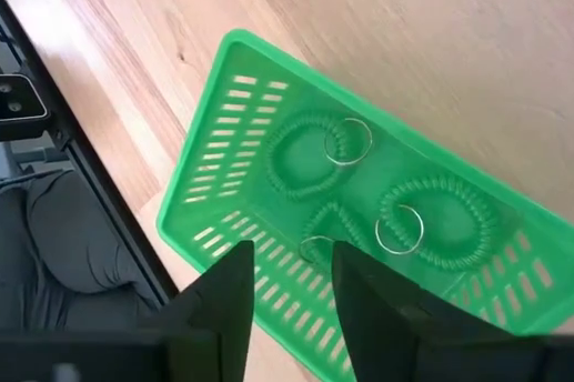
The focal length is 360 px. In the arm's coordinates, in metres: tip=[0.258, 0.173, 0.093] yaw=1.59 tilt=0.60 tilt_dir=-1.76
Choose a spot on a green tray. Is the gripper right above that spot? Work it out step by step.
Green tray: at (503, 259)
Where the gripper would land: (379, 200)
Error right in the picture ≈ 0.054 m
Error up in the picture ≈ -0.017 m
Picture right, in the arm's axes = (cos(yaw), sin(yaw)) = (cos(1.59), sin(1.59)) = (-0.019, 1.000)
Picture up, in the arm's axes = (-sin(yaw), cos(yaw)) = (-1.000, -0.019)
Move = error right * picture right + error up * picture up = 0.054 * (-0.019, 1.000) + (-0.017) * (-1.000, -0.019) = (0.016, 0.054) m
Goal = tip + move = (0.258, 0.173) + (0.016, 0.054) = (0.274, 0.227) m
Length of the move = sqrt(0.016^2 + 0.054^2) = 0.056 m
Lined up (within 0.02 m)? 0.056 >= 0.02, so no
